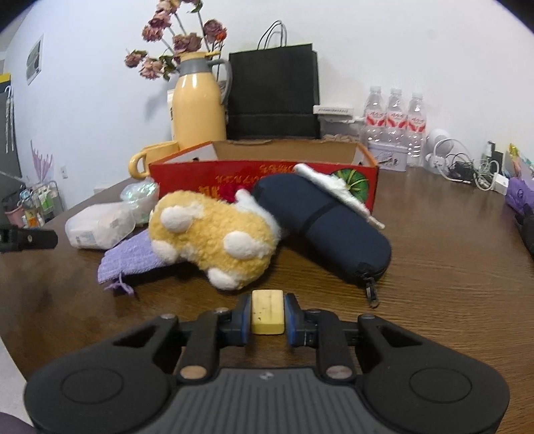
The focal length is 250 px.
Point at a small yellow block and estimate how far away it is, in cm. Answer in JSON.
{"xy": [267, 311], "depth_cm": 12.2}
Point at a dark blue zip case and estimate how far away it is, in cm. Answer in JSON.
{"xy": [327, 227], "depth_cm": 19.8}
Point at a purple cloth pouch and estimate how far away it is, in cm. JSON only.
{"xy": [130, 258], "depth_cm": 19.6}
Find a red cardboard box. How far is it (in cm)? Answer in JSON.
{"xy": [263, 166], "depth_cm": 29.8}
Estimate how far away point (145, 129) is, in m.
0.882
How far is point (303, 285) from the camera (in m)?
0.202
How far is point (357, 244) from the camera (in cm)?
19.2
